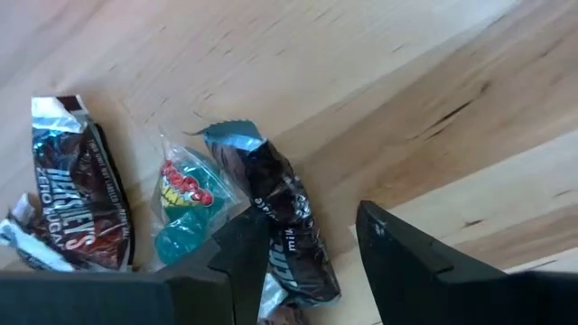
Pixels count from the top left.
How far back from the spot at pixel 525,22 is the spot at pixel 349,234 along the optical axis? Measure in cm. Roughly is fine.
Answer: 3 centimetres
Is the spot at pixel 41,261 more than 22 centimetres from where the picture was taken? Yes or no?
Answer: no
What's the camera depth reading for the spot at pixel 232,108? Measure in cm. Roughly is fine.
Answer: 9 centimetres
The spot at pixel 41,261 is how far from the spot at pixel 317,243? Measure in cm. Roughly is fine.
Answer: 11 centimetres
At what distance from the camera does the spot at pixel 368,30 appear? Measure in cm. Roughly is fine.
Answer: 8 centimetres
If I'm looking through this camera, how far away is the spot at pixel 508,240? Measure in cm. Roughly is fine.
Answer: 10 centimetres
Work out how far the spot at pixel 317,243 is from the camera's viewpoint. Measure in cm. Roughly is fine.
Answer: 10 centimetres
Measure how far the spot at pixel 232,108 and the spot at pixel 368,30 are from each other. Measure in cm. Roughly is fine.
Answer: 5 centimetres
